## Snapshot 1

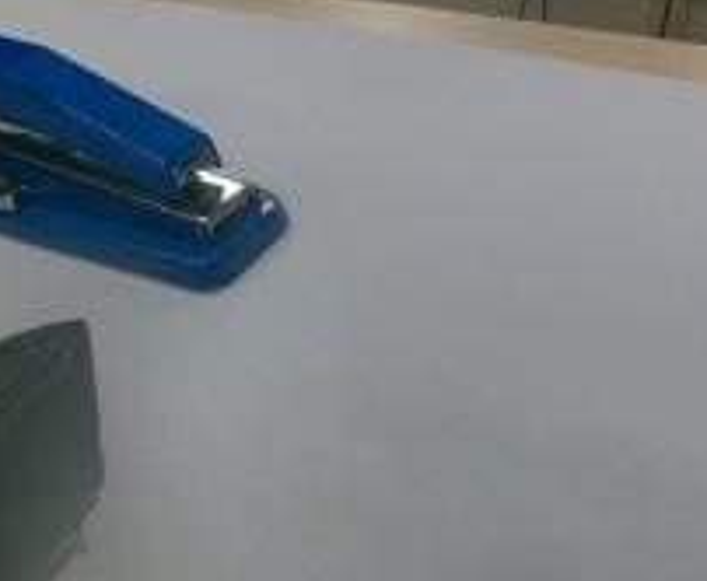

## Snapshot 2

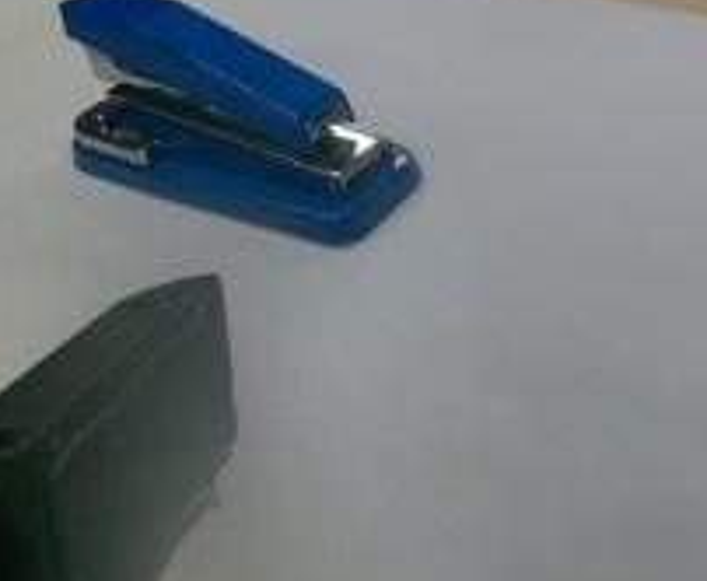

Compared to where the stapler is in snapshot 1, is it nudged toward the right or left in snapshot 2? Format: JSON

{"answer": "right"}

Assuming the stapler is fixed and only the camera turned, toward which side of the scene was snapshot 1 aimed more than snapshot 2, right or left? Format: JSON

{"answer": "right"}

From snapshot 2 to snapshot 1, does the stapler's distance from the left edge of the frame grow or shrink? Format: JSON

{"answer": "shrink"}

